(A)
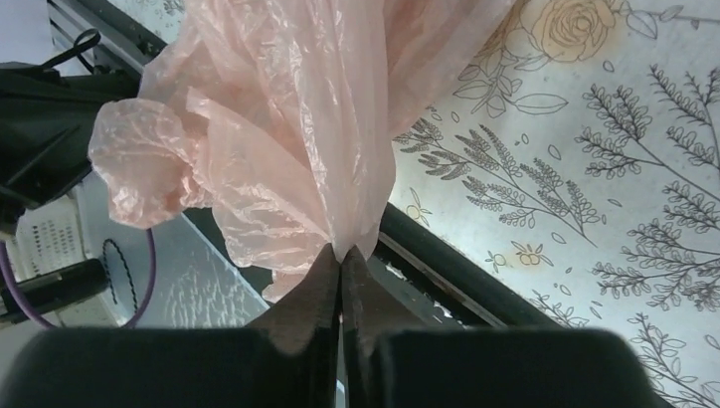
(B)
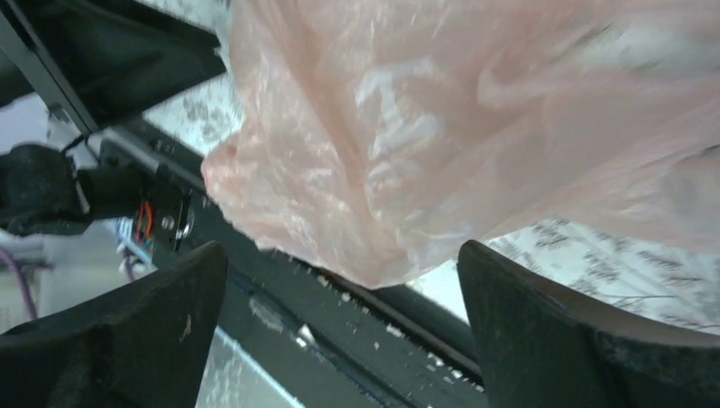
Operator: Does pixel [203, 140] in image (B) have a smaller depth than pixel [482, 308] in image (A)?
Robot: No.
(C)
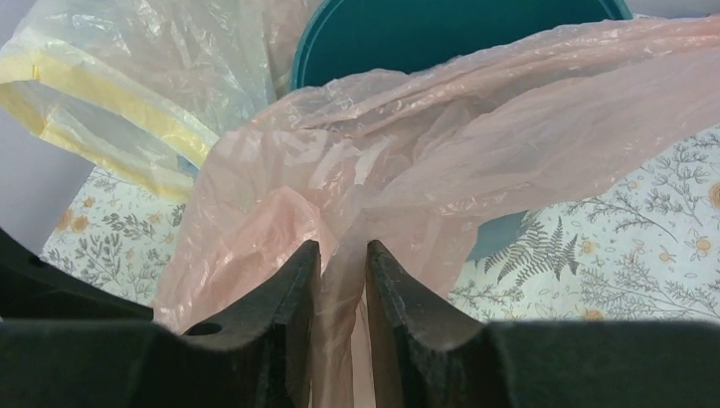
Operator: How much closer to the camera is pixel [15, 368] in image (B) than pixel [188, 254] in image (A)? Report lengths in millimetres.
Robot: 408
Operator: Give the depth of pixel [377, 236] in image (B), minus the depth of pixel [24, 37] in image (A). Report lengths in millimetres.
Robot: -379
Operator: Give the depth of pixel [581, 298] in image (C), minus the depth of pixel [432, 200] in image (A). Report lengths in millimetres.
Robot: 267
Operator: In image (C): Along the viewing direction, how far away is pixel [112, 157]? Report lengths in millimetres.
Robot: 617
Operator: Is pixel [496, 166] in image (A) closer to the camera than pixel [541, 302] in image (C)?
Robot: Yes.
